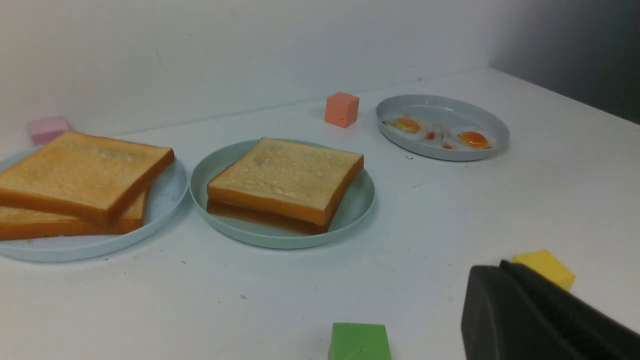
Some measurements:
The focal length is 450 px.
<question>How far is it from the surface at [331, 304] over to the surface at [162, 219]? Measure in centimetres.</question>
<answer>It's about 16.7 centimetres.</answer>
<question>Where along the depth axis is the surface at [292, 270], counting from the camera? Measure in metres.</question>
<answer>I'd say 0.378 metres.</answer>
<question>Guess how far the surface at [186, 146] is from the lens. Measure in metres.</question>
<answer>Maybe 0.541 metres.</answer>
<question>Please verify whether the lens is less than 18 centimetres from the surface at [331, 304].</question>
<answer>no</answer>
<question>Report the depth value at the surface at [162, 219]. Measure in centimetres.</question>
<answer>That's 39.8 centimetres.</answer>
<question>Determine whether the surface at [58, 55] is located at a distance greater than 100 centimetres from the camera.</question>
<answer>no</answer>
